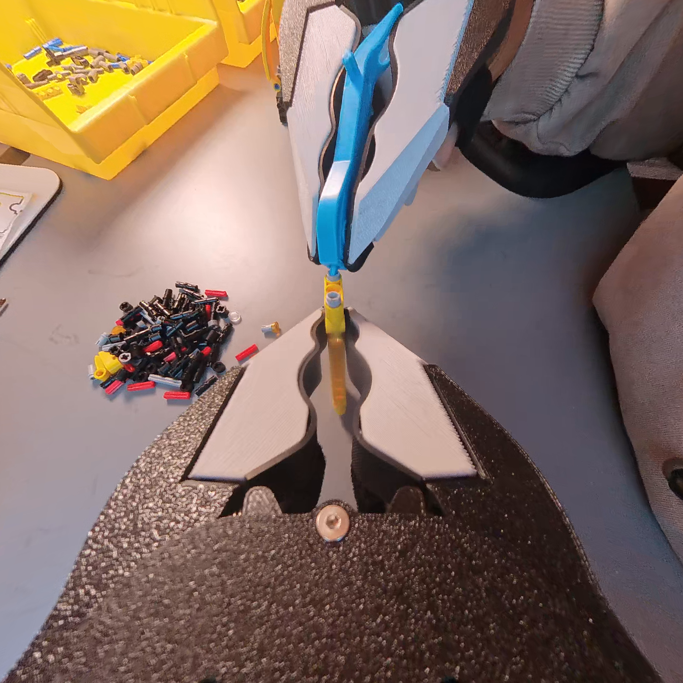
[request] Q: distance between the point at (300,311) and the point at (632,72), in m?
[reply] approximately 0.267 m
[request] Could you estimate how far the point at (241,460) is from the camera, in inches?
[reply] approximately 2.6 in
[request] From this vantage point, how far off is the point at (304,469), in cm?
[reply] approximately 7.2 cm
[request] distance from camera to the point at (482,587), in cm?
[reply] approximately 4.5 cm
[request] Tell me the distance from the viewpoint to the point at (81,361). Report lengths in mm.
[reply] approximately 200 mm
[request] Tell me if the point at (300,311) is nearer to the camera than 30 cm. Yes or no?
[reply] yes
